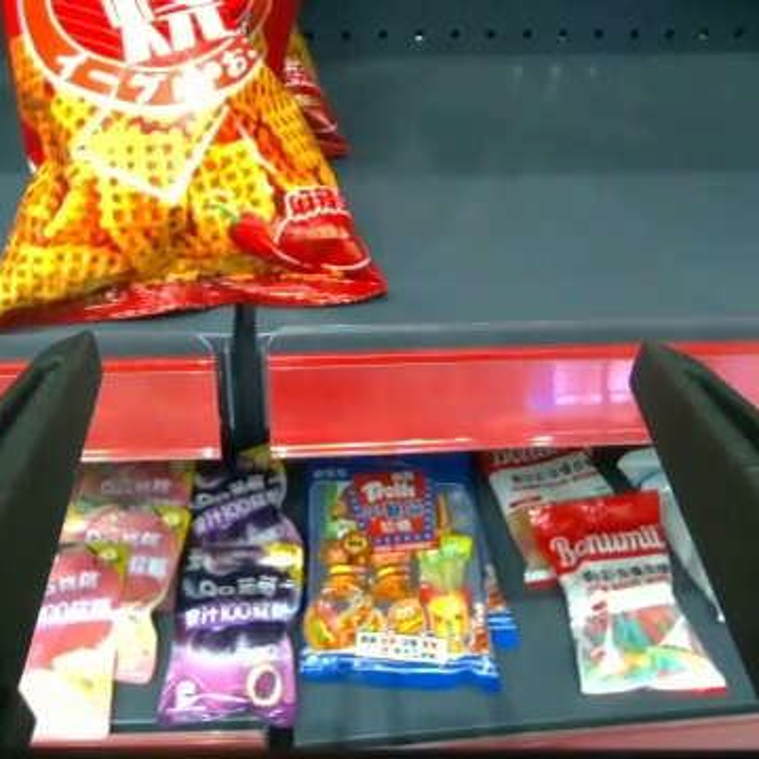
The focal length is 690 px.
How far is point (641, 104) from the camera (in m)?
0.42
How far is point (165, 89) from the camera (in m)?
0.23
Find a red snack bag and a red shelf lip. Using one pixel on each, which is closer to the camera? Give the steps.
Red snack bag: at (599, 534), depth ≈ 65.1 cm
Red shelf lip: at (384, 401), depth ≈ 26.3 cm
Compare the depths: 26.3 < 65.1
Answer: red shelf lip
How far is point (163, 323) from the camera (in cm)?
26.3
